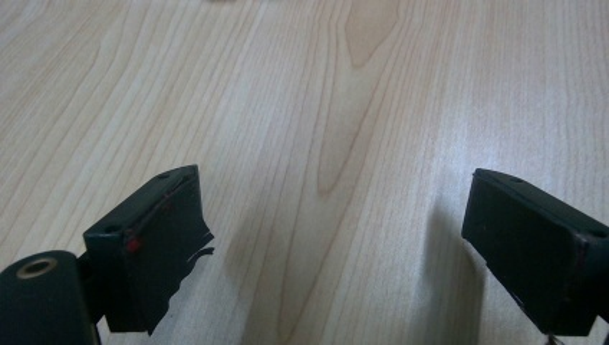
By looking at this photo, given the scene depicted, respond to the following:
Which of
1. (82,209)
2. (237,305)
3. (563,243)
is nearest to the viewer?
(563,243)

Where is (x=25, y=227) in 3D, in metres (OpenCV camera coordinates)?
(-0.111, 0.022, 0.123)

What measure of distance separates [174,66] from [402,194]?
0.118m

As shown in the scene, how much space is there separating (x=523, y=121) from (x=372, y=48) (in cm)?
6.7

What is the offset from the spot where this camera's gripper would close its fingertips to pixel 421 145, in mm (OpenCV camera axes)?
(35, -18, 4)

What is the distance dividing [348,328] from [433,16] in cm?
13.5

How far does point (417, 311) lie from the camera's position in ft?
0.317

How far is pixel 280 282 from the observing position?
104 mm

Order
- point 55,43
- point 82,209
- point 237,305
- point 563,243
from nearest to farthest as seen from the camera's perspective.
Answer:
point 563,243 < point 237,305 < point 82,209 < point 55,43

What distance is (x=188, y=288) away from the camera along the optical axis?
0.351 ft

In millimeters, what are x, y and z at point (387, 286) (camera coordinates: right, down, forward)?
(27, 37, 100)

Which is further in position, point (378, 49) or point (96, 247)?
point (378, 49)

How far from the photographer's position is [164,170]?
0.126 m

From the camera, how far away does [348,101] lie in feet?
0.422

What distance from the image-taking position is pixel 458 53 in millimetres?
132

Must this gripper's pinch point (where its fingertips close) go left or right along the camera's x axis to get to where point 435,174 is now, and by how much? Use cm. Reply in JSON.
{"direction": "right", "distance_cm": 3.8}

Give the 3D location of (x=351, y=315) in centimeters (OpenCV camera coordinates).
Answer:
(1.5, 4.5, 9.8)

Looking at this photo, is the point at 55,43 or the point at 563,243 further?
the point at 55,43

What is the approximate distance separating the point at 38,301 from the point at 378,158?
101mm

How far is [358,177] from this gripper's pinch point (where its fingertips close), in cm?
1.2

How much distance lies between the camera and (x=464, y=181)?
0.363 feet

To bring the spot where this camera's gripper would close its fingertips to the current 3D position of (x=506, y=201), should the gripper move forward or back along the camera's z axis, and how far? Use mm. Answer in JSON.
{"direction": "back", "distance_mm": 40}

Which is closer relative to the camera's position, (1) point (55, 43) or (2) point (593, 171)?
(2) point (593, 171)

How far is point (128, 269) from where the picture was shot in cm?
6.2

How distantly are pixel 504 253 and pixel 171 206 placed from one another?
0.272ft

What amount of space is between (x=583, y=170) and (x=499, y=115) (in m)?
0.033

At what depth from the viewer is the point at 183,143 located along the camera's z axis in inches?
5.11
